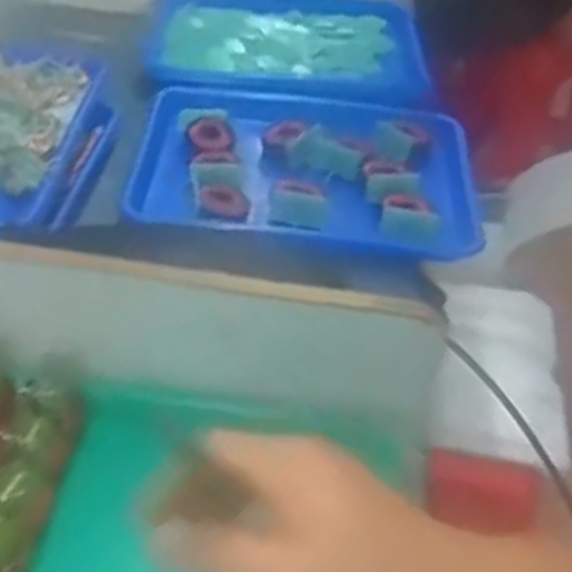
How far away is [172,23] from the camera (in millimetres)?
1099

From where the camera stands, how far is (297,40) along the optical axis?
1157mm

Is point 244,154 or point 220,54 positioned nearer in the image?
point 244,154

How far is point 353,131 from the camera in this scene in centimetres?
93.7

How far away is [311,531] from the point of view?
1.179 ft

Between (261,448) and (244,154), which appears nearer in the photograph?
(261,448)

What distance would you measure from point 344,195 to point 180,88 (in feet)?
0.805

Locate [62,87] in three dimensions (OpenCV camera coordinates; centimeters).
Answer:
(-23.1, -20.5, 90.9)

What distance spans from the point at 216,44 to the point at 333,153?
31.1cm

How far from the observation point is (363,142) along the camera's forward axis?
93.1cm

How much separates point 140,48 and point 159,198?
34.2cm

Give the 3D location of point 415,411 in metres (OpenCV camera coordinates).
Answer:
(0.135, 0.131, 0.939)

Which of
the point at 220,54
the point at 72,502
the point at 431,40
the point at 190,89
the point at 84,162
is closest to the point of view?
the point at 72,502

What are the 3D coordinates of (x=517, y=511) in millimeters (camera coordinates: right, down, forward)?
(238, 232, 929)

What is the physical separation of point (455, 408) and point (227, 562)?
603 mm

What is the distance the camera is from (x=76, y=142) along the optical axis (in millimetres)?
859

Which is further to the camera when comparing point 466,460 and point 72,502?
point 466,460

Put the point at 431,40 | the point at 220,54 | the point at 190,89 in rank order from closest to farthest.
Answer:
the point at 190,89, the point at 220,54, the point at 431,40

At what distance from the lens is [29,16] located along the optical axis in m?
1.067

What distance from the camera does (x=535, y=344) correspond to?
1158mm

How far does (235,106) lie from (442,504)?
0.470 m

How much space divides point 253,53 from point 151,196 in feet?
1.267

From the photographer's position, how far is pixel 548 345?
1.159 m
